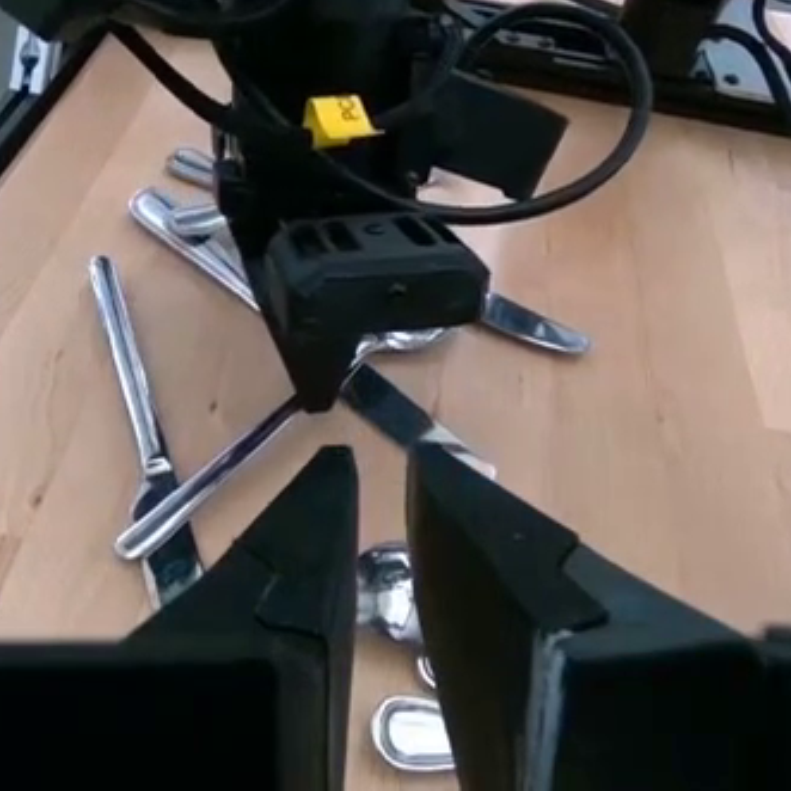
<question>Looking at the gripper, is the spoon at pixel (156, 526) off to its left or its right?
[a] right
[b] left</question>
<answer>[b]</answer>
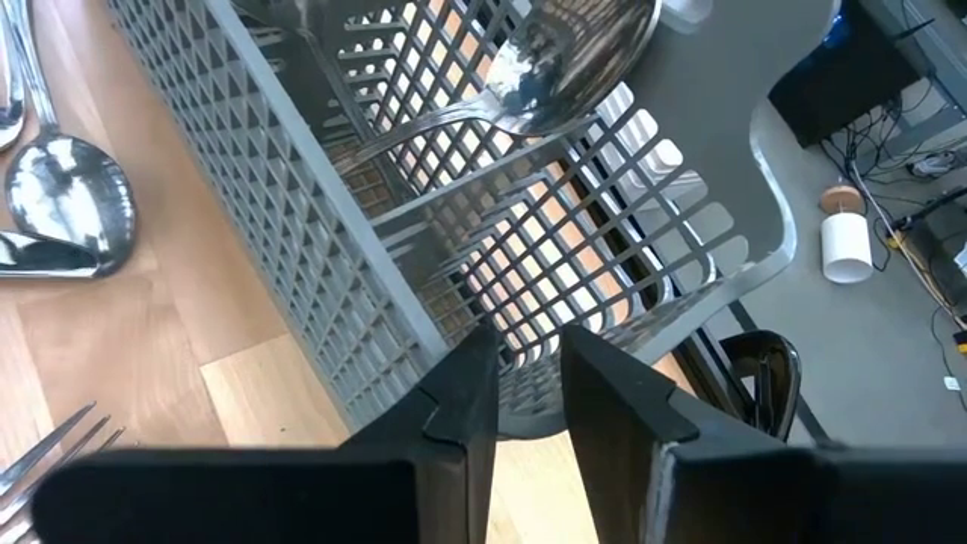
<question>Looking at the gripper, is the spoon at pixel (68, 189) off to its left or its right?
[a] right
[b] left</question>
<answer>[b]</answer>
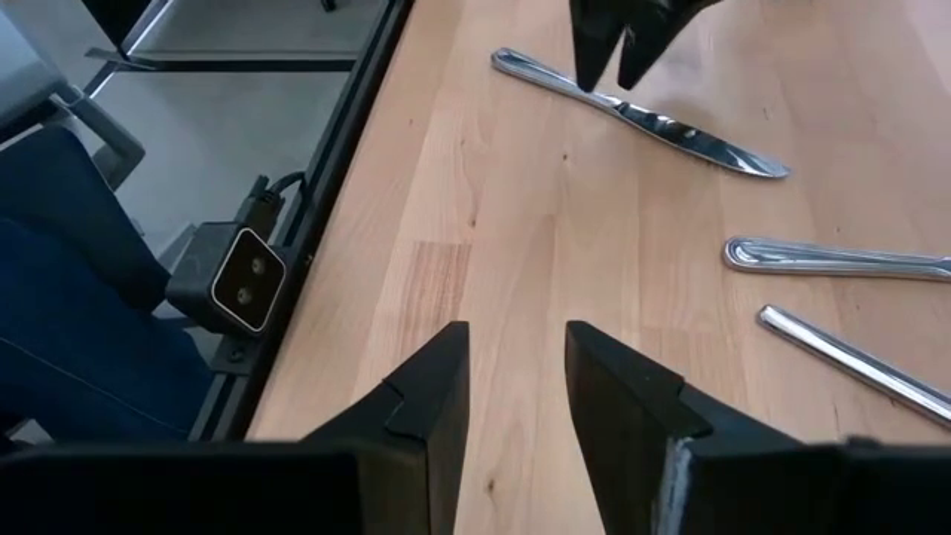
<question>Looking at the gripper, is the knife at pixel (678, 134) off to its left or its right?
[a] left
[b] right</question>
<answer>[b]</answer>
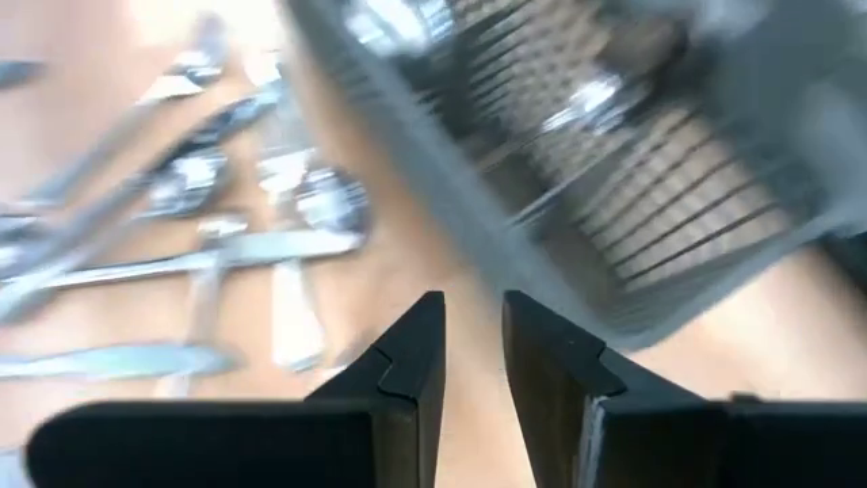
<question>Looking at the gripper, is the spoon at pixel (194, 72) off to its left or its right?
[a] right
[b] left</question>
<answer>[b]</answer>
